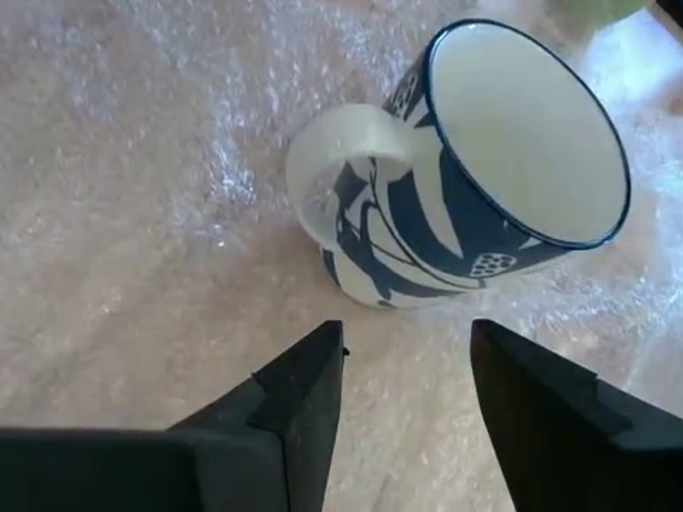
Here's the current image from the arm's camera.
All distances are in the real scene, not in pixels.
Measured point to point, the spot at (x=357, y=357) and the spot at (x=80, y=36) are 19.3 centimeters apart.
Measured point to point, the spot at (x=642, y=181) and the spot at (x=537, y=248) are 32.4 centimeters apart.
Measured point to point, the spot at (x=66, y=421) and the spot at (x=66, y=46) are 15.9 centimeters apart.
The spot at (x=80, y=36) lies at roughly 21.0 centimeters from the camera.
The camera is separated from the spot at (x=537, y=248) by 13.0 centimeters.
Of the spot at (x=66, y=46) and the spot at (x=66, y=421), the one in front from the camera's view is the spot at (x=66, y=421).
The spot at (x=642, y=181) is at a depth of 37.9 centimeters.
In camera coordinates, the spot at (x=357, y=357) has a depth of 21.2 centimeters.
